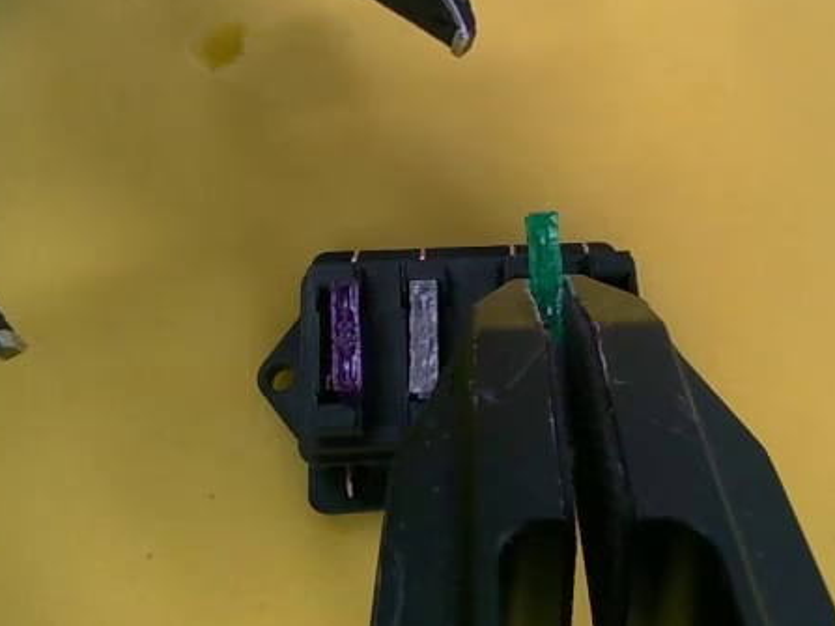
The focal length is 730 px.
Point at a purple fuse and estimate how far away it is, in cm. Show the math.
Location: (344, 292)
Endpoints: (346, 281), (346, 393)
Span in pixels = 393 - 281 = 112 px
True span ≈ 2.0 cm
Depth = focal length · true span / span in pixels = 730 · 2.0 / 112 = 13.0 cm
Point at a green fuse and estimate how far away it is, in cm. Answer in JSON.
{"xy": [540, 223], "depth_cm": 10.7}
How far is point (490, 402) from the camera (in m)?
0.067
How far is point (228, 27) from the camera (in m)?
0.172
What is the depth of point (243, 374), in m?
0.145
